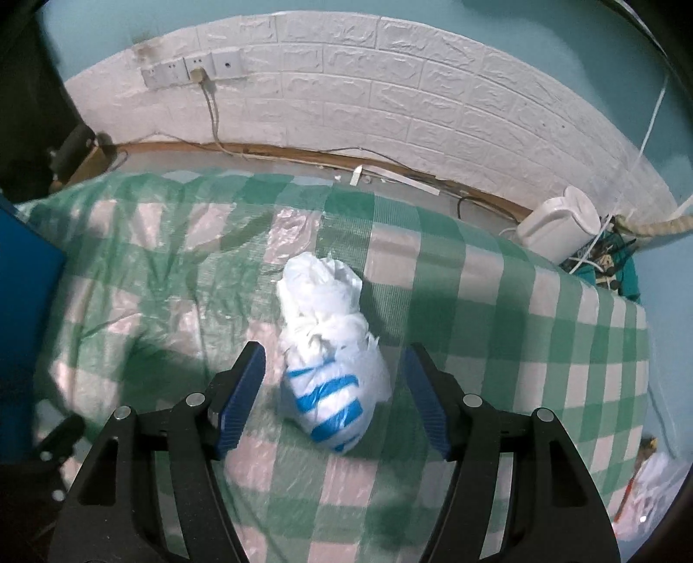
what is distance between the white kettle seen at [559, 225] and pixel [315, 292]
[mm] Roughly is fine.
553 mm
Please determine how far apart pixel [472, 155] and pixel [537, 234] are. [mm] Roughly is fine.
244 mm
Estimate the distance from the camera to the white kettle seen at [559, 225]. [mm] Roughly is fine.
396 mm
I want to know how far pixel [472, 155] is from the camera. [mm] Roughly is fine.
536 mm
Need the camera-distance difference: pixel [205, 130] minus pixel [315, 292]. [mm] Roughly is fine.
518 mm
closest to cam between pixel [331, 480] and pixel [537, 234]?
pixel [331, 480]
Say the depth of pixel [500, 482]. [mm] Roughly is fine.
122 mm
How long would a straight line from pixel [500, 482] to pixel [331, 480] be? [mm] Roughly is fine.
121 mm
